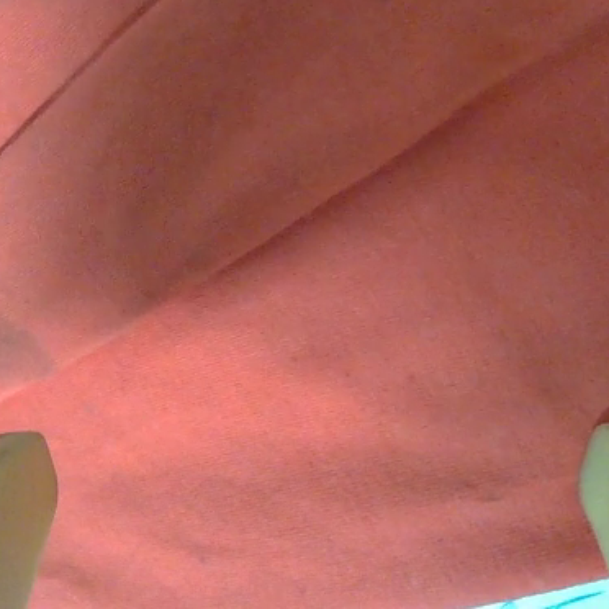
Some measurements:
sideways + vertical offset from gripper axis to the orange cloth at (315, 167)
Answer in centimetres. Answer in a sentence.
The alignment correction needed for the orange cloth at (315, 167) in the gripper's frame is 0.1 centimetres left and 3.5 centimetres up.
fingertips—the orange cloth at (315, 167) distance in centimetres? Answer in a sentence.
The fingertips are 4.4 centimetres from the orange cloth at (315, 167).
